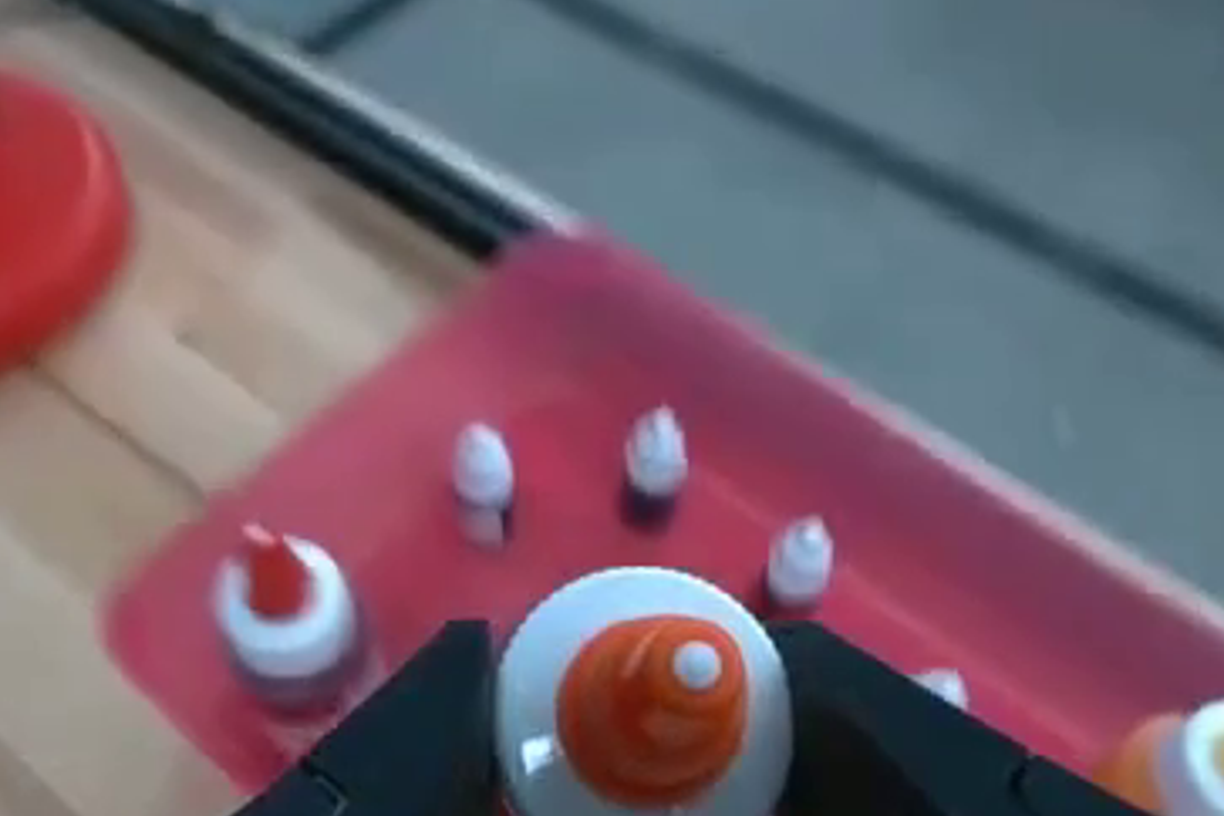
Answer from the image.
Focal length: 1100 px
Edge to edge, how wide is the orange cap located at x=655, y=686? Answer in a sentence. The orange cap located at x=655, y=686 measures 0.6in across.
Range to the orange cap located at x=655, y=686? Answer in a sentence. The orange cap located at x=655, y=686 lies at roughly 3.3in from the camera.
